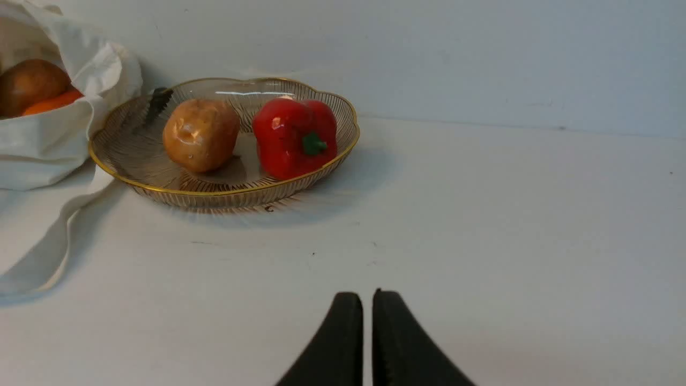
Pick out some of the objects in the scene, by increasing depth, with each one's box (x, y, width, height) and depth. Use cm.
red bell pepper: [252, 98, 85, 82], 41.6 cm
brown potato: [163, 99, 77, 74], 42.0 cm
white cloth bag: [0, 0, 142, 300], 42.3 cm
glass bowl with gold rim: [89, 78, 271, 131], 47.2 cm
brown potato: [0, 59, 71, 58], 51.0 cm
orange carrot: [22, 89, 61, 27], 51.6 cm

